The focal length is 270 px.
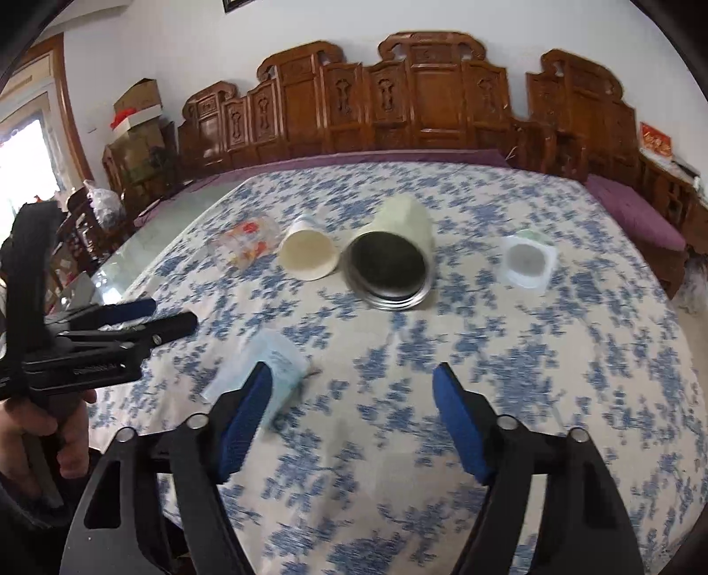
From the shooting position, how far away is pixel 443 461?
0.551 feet

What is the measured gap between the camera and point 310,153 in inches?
51.27

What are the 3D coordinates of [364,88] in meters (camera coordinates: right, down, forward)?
(0.060, -1.031, 1.045)

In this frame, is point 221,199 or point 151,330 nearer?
point 151,330

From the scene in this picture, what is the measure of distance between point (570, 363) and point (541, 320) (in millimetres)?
61

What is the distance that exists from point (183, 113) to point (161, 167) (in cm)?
43.8

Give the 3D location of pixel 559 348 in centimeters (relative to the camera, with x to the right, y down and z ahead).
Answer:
(20.7, 5.0, 21.2)

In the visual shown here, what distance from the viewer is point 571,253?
30.6cm

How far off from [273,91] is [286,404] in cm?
160.8

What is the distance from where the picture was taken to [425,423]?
0.635ft

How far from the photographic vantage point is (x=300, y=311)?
1.002 ft

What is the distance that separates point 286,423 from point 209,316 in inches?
7.62

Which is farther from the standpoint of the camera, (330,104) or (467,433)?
(330,104)

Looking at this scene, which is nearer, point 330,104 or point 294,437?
point 294,437

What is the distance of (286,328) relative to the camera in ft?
0.95

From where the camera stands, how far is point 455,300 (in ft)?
0.93

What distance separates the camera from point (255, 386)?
0.10 meters

